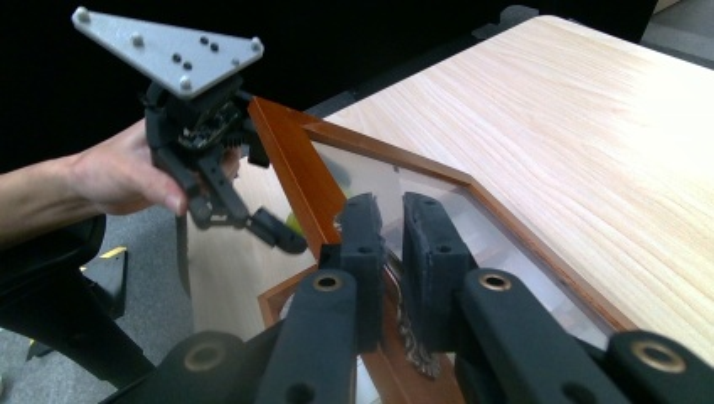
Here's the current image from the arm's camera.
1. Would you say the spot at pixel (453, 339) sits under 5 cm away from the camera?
No.
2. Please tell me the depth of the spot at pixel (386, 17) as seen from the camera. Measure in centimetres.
The camera is 96.3 cm from the spot at pixel (386, 17).
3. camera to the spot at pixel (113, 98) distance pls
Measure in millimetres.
Somewhere near 783 mm.
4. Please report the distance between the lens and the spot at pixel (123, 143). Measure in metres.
The camera is 0.251 m from the spot at pixel (123, 143).
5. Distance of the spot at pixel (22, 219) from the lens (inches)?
12.2 in, roughly.
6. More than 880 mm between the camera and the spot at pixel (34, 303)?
No.
